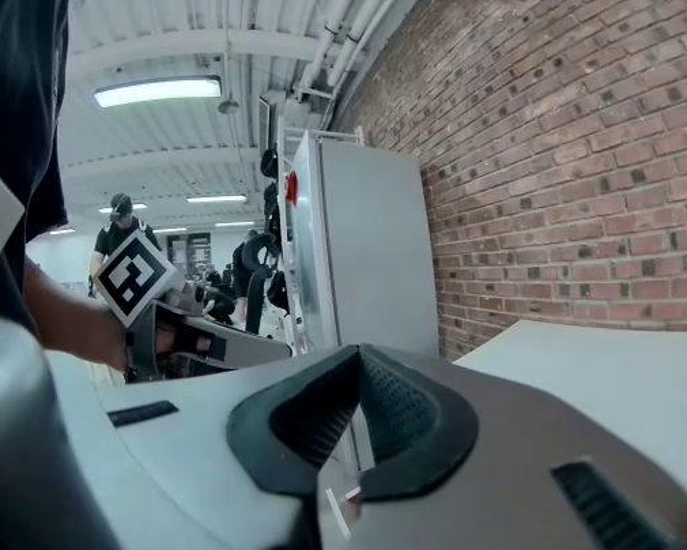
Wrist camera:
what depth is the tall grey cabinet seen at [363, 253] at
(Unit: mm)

Estimated at 770 mm.

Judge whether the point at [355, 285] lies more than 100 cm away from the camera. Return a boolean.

False

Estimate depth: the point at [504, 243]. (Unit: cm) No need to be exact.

Roughly 62 cm from the viewpoint.

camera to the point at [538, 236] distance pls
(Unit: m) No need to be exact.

About 0.50 m from the camera.

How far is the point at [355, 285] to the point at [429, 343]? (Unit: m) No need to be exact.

The distance is about 0.48 m.

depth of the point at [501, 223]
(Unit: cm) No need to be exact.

That's 62 cm.

